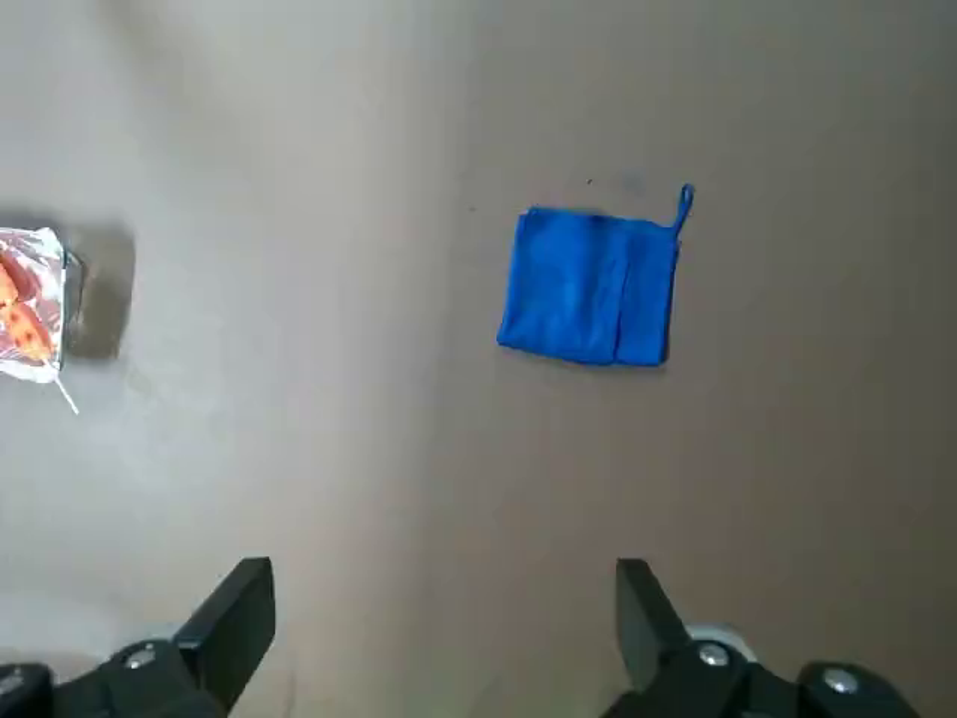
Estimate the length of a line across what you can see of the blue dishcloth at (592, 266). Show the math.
Actual size ~ 16.6 cm
Edges: (513, 253), (671, 279)
Apparent size = sqrt((671 - 513)**2 + (279 - 253)**2) = 160 px
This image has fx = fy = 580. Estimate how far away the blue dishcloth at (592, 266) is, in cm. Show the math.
Distance from the camera = focal length * actual size / apparent size = 580 * 16.6 / 160 = 60.2 cm
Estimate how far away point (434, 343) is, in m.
0.615
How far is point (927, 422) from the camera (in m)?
0.609
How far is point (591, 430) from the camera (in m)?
0.620
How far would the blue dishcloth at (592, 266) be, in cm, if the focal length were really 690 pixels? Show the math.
Distance from the camera = focal length * actual size / apparent size = 690 * 16.6 / 160 = 71.6 cm
